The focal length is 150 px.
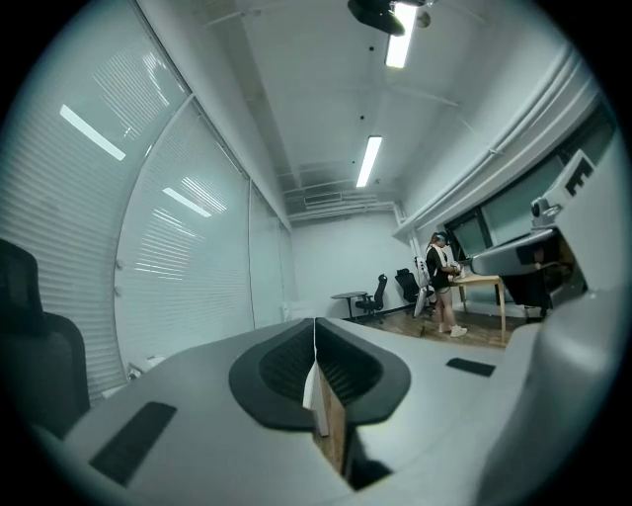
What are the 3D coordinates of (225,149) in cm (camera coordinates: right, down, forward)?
(-79.0, -89.1, 107.1)

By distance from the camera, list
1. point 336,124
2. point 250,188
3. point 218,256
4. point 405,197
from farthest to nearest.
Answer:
1. point 405,197
2. point 336,124
3. point 250,188
4. point 218,256

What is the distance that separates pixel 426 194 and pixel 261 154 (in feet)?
10.463

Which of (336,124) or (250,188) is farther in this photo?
(336,124)

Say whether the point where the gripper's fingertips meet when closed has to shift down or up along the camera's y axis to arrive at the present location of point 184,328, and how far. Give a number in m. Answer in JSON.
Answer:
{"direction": "down", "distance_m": 0.327}

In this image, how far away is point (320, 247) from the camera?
3.609 meters

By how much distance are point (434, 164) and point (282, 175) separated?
9.653 feet

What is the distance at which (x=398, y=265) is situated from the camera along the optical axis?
134.41 inches

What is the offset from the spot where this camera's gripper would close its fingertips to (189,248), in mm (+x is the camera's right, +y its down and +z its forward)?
(-685, -56, 559)

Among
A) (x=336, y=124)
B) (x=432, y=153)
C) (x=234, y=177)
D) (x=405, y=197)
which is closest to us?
(x=234, y=177)

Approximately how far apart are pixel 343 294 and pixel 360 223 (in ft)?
5.986

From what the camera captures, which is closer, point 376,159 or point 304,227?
point 376,159

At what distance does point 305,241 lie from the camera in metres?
3.655

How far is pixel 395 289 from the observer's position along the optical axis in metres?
3.294

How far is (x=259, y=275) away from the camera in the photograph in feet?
4.968

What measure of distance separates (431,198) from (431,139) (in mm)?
1147

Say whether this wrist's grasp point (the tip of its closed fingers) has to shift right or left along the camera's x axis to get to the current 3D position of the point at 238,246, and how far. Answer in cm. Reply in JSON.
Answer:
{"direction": "left", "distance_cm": 65.9}

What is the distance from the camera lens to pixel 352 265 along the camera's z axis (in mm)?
3476

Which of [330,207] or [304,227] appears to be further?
[304,227]

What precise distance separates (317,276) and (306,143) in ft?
8.880

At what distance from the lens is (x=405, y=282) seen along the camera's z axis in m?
2.996

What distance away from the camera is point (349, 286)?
3.368 metres

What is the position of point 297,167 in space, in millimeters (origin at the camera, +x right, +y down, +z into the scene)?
(-314, -1578, 2661)

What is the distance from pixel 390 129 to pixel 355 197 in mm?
1683

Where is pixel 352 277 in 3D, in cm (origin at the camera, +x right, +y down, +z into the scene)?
(89.6, 66.4, 341.3)

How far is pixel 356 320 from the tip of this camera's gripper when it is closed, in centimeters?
340.2

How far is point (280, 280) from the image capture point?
7.386 feet
